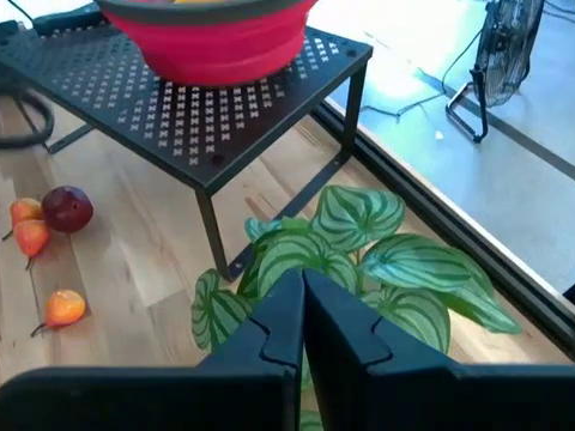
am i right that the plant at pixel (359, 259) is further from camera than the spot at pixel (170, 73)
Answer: nope
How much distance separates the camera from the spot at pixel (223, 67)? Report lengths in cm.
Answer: 28.1 centimetres
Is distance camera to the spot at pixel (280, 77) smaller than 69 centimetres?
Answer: yep
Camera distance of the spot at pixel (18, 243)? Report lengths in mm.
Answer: 370 millimetres
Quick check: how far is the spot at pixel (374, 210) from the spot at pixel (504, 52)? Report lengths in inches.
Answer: 69.9 inches
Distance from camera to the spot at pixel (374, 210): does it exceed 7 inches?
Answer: yep
